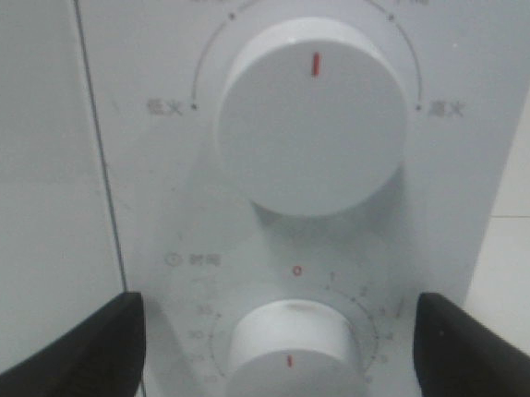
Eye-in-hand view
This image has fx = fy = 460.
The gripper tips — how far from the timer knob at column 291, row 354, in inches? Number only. 0.3
